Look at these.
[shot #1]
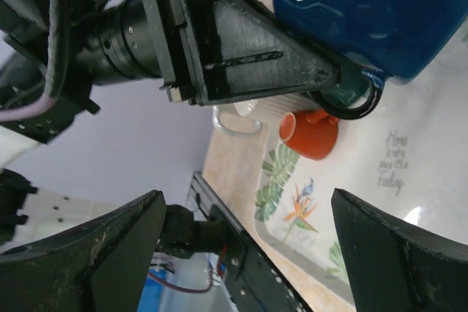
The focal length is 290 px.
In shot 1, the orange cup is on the right.
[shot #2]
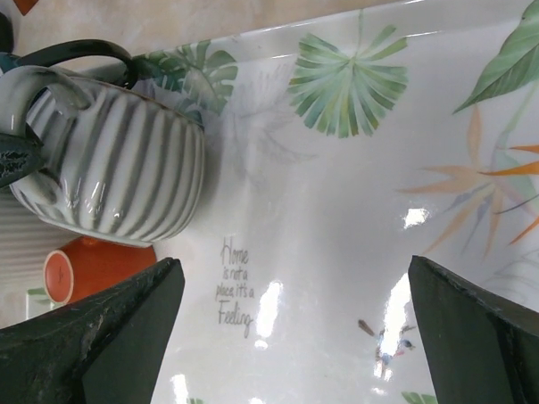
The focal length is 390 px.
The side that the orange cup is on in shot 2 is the left.
